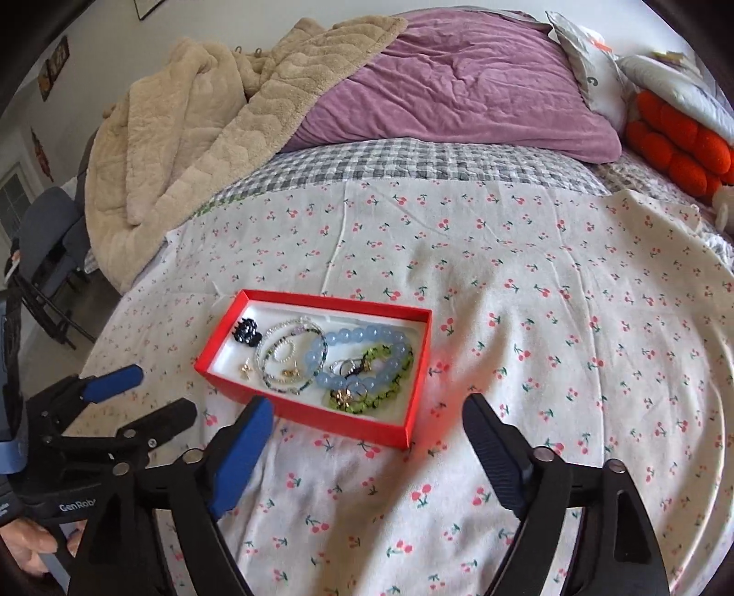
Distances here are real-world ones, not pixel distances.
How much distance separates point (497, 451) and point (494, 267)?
22.6cm

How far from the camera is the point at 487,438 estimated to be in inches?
3.24

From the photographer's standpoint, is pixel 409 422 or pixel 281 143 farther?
pixel 281 143

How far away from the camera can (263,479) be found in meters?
0.20

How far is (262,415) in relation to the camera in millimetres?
99

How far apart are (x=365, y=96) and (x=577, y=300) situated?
0.56m

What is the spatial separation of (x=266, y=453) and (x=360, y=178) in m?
0.37

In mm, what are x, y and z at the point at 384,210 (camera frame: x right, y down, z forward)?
(22, -147, 350)

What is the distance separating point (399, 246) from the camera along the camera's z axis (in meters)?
0.33

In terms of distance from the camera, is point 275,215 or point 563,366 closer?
point 563,366

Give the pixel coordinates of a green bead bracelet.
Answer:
(367, 390)

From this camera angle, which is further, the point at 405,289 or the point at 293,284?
the point at 293,284

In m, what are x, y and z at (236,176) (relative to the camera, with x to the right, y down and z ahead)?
(-0.273, -0.304, 0.487)

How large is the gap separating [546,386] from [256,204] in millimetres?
452

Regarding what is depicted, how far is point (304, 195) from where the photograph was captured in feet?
1.25

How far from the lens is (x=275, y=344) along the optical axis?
0.23 metres

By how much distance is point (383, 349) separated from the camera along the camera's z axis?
0.688ft

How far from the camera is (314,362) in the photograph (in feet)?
0.68
